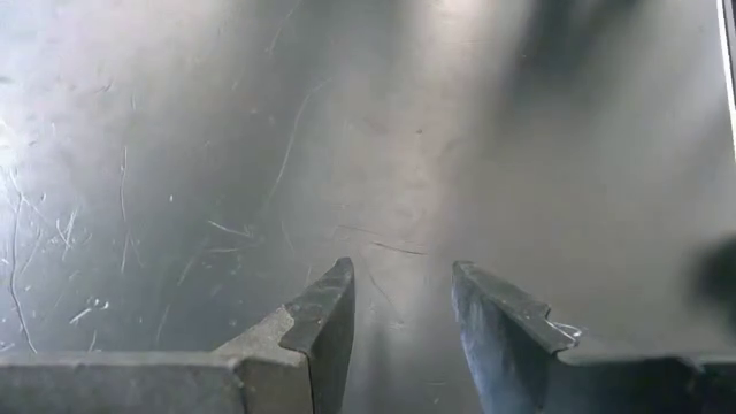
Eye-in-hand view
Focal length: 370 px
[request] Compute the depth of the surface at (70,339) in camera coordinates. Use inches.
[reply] 7.2 in
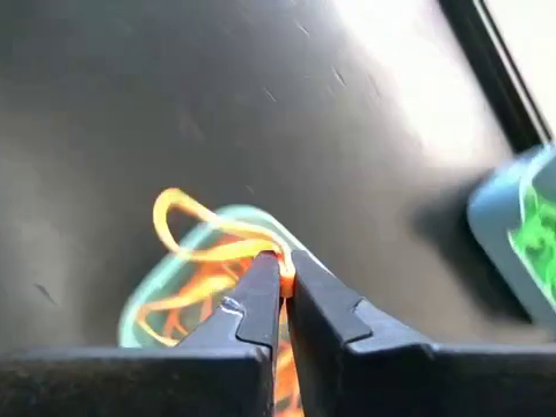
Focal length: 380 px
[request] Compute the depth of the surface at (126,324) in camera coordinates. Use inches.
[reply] 8.7 in
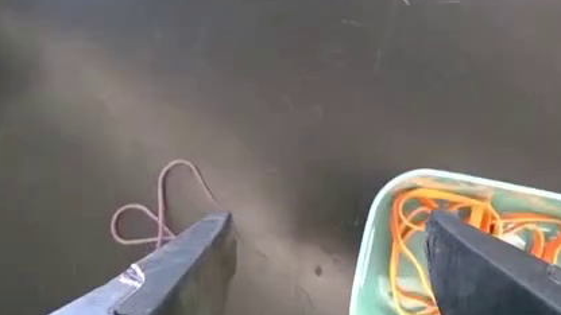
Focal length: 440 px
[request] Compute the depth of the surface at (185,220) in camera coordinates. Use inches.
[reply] 12.2 in
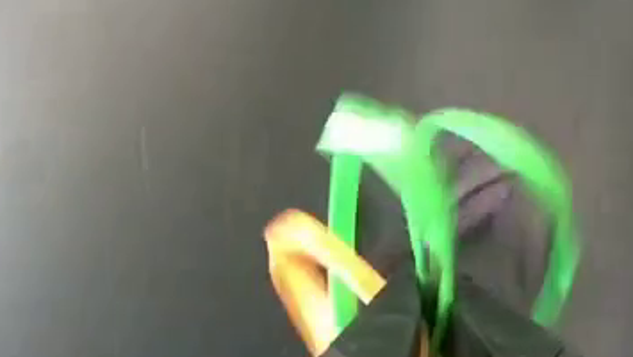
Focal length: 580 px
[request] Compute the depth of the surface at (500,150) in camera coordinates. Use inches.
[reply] 5.4 in
